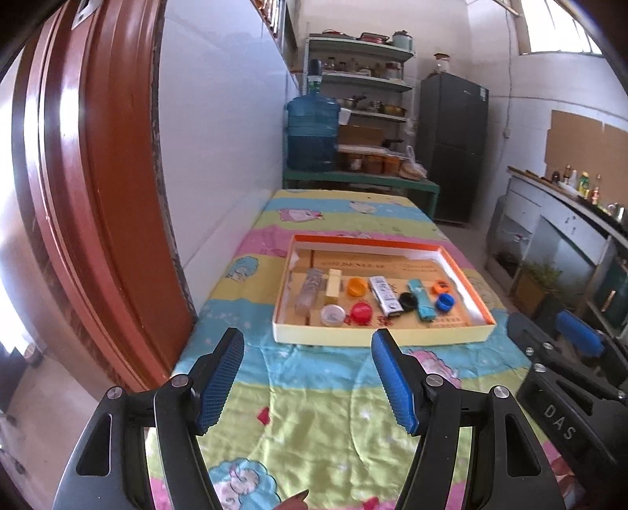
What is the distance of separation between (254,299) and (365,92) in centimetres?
244.1

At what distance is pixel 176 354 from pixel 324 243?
12.39 inches

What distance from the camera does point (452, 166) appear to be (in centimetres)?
178.7

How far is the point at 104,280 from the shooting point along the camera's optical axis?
0.160m

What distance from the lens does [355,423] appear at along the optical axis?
0.635ft

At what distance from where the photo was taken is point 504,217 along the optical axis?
1198mm

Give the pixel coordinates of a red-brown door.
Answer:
(86, 177)

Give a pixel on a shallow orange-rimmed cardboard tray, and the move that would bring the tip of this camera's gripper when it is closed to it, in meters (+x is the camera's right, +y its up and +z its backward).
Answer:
[406, 337], offset (0.114, -0.046, -0.131)

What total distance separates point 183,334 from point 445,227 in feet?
7.645

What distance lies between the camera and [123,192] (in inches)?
5.98

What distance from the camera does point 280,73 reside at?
2.476 feet

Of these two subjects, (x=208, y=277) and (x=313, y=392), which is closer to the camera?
(x=313, y=392)

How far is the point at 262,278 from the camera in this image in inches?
14.95

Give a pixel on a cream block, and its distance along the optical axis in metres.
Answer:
(334, 288), 0.333 metres

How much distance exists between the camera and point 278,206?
2.233 feet

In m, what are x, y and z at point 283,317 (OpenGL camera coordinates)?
(-0.034, -0.063, -0.304)

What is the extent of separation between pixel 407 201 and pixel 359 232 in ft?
1.343

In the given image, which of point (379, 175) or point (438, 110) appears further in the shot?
point (438, 110)

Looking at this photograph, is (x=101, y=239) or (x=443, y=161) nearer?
(x=101, y=239)

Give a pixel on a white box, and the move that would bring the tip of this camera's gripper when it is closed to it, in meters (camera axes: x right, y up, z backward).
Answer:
(387, 298), offset (0.110, -0.008, -0.197)

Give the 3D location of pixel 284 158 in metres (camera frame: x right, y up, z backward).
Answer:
(-0.123, 0.547, -1.110)

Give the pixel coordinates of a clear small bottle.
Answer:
(310, 292)

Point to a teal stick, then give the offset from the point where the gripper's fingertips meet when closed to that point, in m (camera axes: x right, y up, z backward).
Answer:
[421,300], offset (0.165, -0.012, -0.197)
